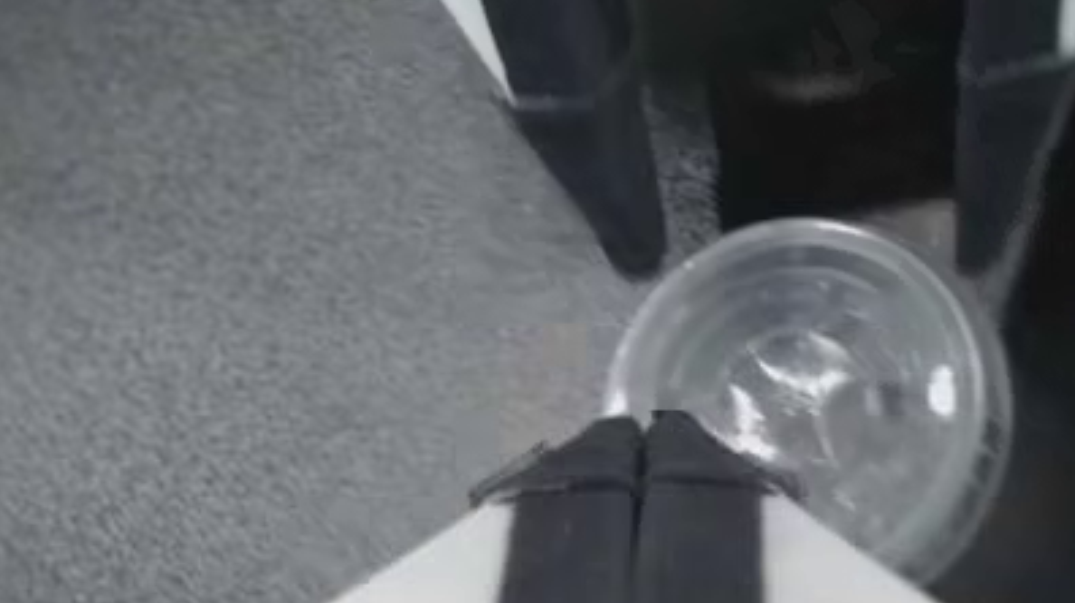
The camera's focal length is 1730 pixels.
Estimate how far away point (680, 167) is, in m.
0.24
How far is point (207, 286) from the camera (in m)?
0.27
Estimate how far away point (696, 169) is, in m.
0.24
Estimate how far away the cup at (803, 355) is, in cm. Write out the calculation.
Real size: about 4.5 cm
Opposite edges: (663, 279), (1002, 464)
Size in the image = sqrt((1002 - 663)^2 + (464 - 279)^2) = 386 px
Distance = focal length * real size / size in the image = 1730 * 4.5 / 386 = 20.2 cm
